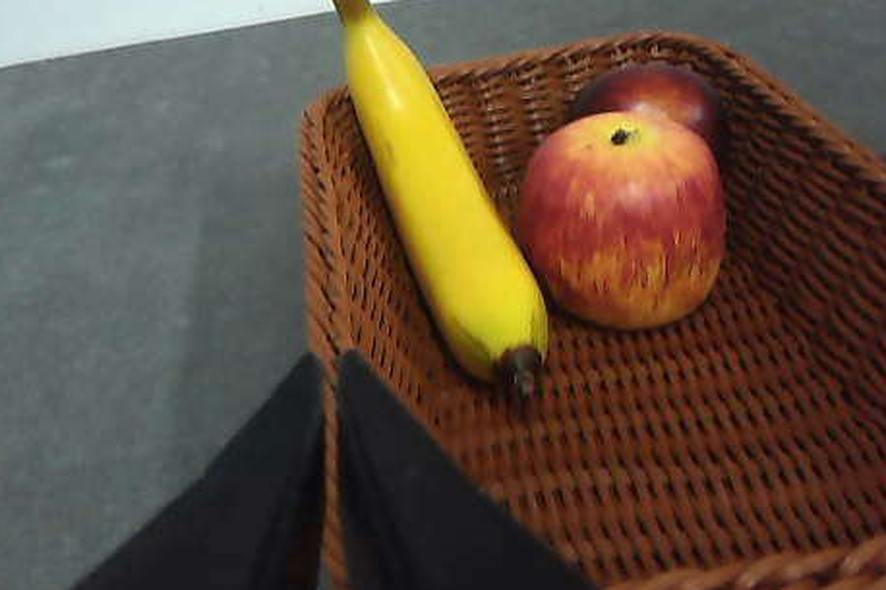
Q1. Which is farther out, the darker fruit or the red apple?
A1. My answer is the darker fruit.

Q2. Determine the physical width of the red apple.
A2. 7.0 centimetres, roughly.

